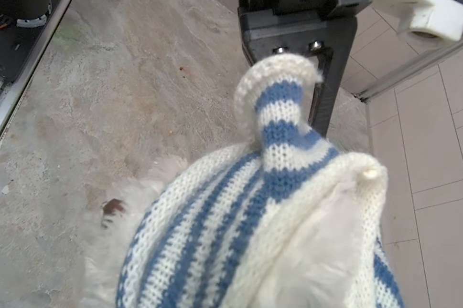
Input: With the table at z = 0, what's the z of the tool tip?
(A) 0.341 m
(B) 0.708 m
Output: (A) 0.341 m
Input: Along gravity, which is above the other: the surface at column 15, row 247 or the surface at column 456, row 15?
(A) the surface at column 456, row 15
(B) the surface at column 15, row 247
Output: (A) the surface at column 456, row 15
